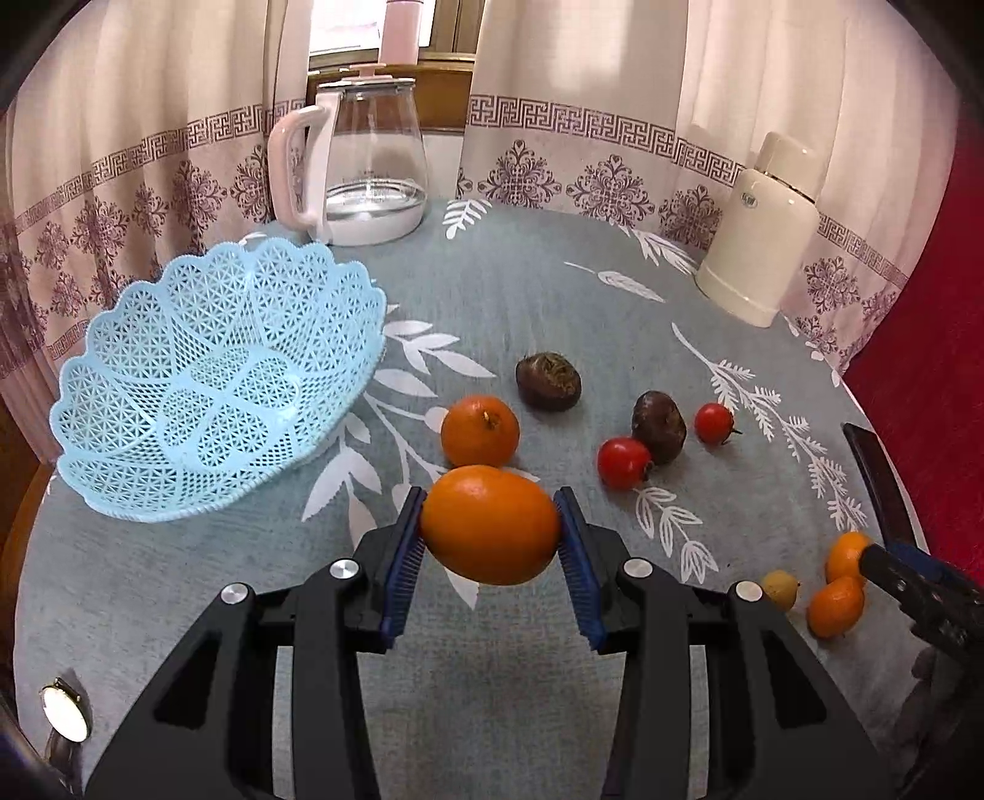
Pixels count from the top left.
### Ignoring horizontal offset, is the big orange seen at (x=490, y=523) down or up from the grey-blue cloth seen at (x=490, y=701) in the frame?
Up.

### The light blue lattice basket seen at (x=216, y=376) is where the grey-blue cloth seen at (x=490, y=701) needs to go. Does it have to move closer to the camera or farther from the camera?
Farther.

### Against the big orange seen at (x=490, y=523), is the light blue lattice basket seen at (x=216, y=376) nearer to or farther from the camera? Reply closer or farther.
Farther.

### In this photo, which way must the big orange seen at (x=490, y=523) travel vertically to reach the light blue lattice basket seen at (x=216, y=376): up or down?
Up.

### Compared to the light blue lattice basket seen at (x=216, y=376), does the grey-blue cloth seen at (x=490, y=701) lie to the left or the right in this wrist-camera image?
Right.

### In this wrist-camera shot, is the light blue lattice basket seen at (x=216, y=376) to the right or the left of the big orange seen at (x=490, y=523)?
Left.

